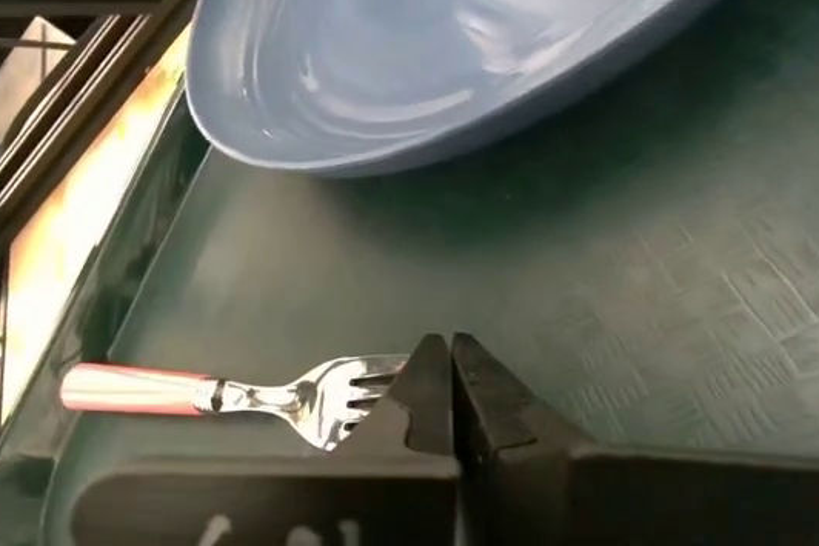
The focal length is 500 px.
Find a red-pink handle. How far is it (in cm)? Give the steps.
Position in the image: (103, 386)
Edges: (132, 413), (135, 368)
Size in the image = sqrt((135 - 132)**2 + (413 - 368)**2) = 45 px
Real size ~ 1.7 cm
Depth = focal length * real size / size in the image = 500 * 1.7 / 45 = 18.9 cm
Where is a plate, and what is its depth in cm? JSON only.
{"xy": [354, 83], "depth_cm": 19.3}
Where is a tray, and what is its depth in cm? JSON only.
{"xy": [641, 245], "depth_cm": 11.7}
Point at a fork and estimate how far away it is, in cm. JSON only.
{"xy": [324, 402], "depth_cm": 14.4}
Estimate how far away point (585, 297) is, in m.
0.12
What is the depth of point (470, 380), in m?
0.08
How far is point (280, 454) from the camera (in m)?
0.15
